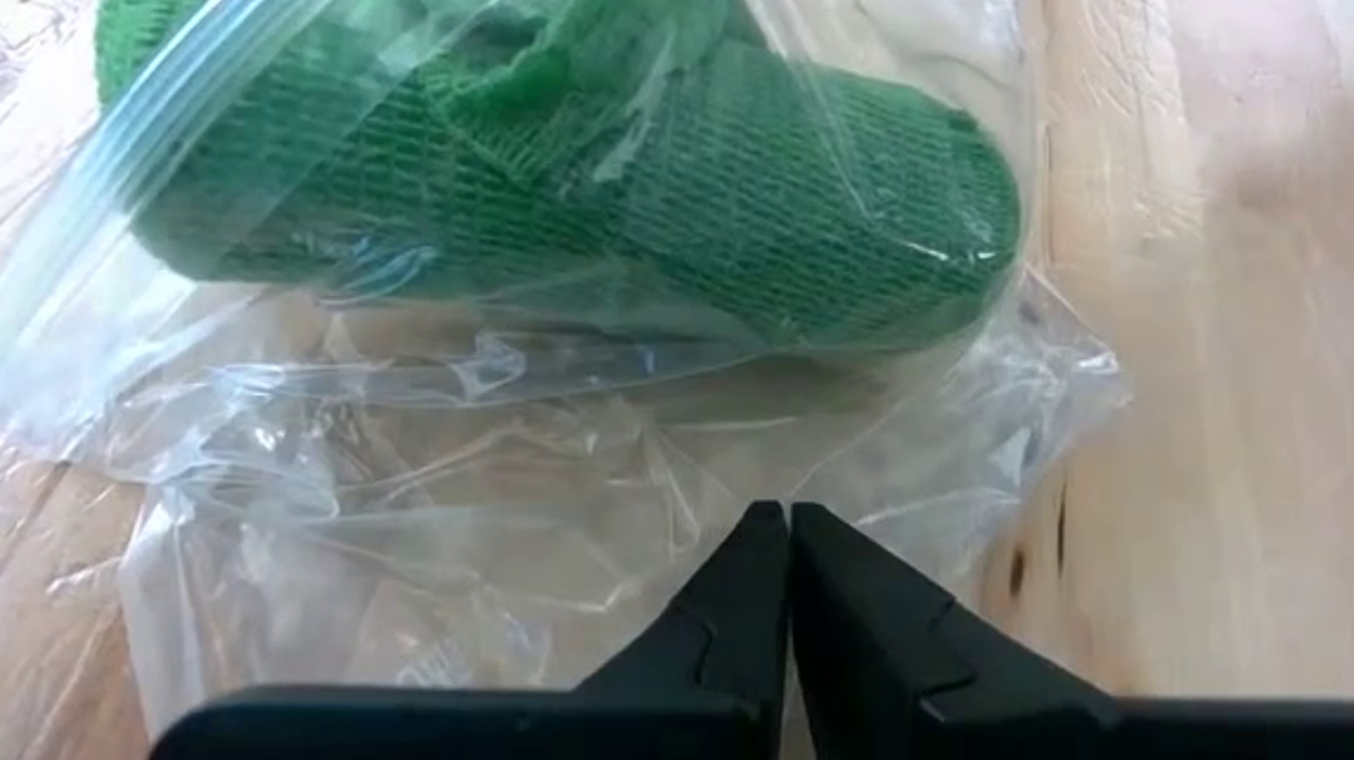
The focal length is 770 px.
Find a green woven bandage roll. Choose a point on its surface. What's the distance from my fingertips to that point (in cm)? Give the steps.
Where the fingertips would meet: pixel (774, 540), depth ≈ 11.0 cm
Green woven bandage roll: pixel (611, 164), depth ≈ 9.5 cm
Forward = object depth − fingertip depth = 9.5 − 11.0 = -1.5 cm
Right of the fingertips ≈ -2.1 cm
Down from the fingertips ≈ -4.9 cm
Distance = √(forward² + right² + down²) = √((-1.5)² + (-2.1)² + (-4.9)²) = 5.5 cm
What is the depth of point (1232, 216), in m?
0.156
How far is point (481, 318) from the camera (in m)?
0.116
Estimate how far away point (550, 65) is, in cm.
9.1
